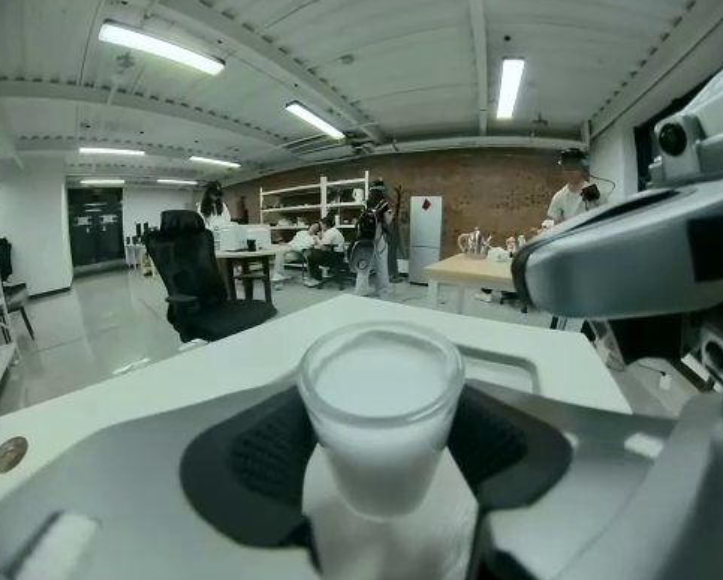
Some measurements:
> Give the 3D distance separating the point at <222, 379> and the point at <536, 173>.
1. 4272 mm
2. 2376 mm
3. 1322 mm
1
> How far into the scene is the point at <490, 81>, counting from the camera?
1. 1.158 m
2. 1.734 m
2
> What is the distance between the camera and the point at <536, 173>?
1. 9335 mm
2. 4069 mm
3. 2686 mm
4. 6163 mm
3
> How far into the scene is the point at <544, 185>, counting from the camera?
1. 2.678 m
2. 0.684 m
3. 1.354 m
1
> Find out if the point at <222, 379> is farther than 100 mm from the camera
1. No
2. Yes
2
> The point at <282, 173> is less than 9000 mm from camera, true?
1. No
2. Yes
2
